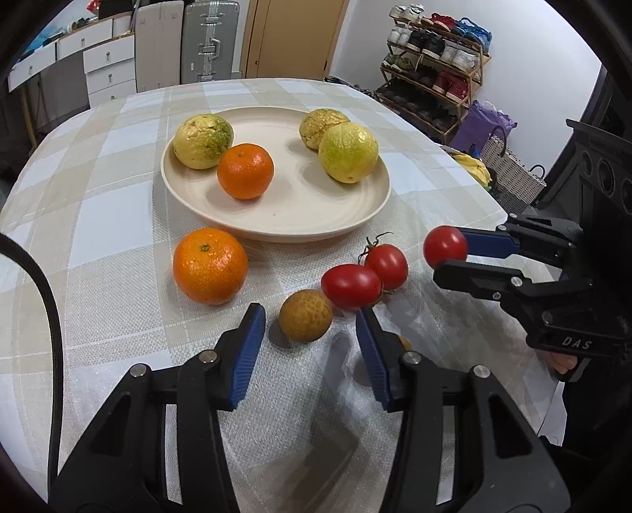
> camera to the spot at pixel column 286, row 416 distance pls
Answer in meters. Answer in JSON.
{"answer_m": 0.10}
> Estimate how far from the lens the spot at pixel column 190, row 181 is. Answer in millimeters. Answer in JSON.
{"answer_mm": 174}
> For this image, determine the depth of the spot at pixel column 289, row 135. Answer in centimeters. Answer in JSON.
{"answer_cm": 25}
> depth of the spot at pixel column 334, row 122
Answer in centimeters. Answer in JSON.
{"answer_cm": 21}
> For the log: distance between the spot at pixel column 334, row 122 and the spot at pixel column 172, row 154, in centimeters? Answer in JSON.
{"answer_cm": 15}
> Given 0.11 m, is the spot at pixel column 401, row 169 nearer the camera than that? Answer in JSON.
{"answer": false}
